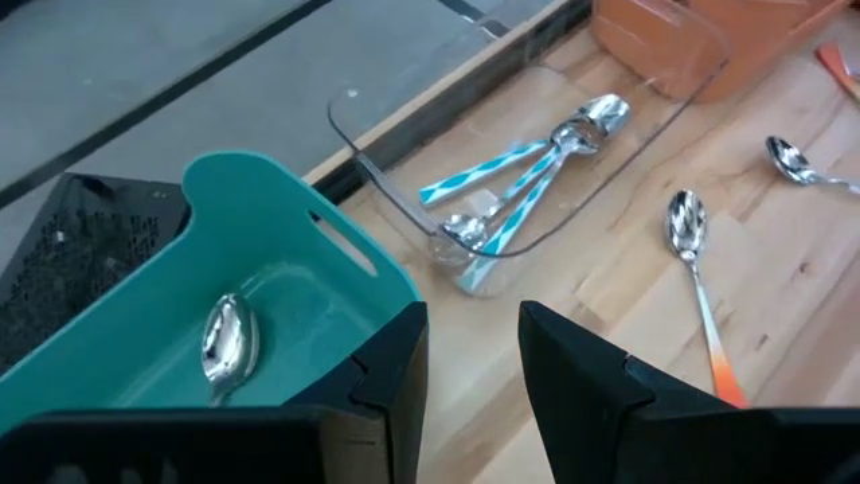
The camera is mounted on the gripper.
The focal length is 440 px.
To move the teal bin @ (255, 249) toward the frame edge it is already nearest, should the wrist yaw right or left?
1. right
2. left
1
If the hand sits mid-frame, which side of it, right or left, has less room to spare because of the spoon @ (231, 335)?
1. right
2. left
2
